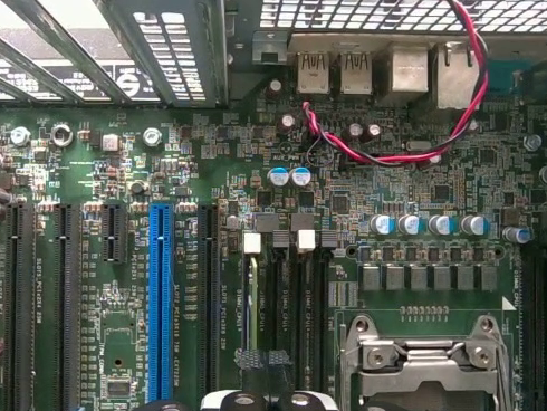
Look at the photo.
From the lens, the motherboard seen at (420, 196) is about 8.0 inches away.
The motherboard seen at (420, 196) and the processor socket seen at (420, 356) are 2.8 inches apart.
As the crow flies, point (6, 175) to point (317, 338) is 6.1 inches.
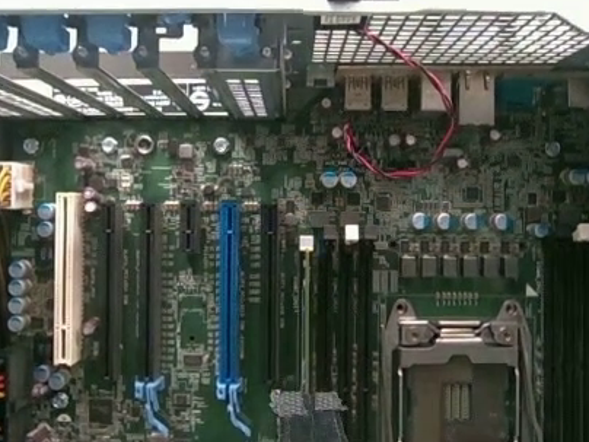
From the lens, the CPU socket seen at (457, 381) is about 11.8 inches away.
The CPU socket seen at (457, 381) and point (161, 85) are 8.1 inches apart.
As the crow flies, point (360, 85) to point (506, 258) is 4.5 inches.
